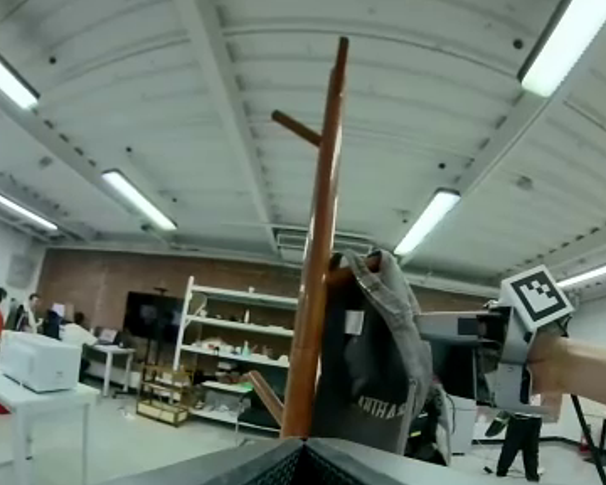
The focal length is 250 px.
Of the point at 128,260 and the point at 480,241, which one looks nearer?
the point at 480,241

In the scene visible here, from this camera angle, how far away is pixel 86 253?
4103 mm

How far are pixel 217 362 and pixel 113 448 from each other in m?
1.819

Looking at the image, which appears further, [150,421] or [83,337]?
[83,337]

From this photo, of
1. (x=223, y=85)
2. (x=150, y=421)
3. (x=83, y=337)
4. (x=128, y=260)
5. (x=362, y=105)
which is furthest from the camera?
(x=128, y=260)

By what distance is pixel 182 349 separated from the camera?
317.5 centimetres

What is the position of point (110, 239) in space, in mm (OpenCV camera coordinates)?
(-3534, -233, 4152)

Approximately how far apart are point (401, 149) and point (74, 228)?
5089mm

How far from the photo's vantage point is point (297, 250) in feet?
11.595

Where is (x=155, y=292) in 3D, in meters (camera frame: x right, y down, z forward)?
(-2.387, 0.699, 3.736)

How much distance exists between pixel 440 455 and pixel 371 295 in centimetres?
115.9

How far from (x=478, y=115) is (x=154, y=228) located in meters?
3.894

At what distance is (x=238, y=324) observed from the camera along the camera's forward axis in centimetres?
302.2

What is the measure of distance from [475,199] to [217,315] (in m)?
3.505

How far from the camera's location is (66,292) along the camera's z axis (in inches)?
148.55

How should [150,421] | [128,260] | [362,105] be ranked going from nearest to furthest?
1. [362,105]
2. [150,421]
3. [128,260]

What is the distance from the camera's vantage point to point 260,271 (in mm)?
3941

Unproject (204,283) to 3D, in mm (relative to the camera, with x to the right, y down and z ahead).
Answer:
(-1559, 602, 3847)

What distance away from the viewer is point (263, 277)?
12.802 ft

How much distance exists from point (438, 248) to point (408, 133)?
6.641ft

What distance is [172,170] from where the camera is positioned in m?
2.604

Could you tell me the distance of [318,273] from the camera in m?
0.282

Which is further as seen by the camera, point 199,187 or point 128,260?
point 128,260
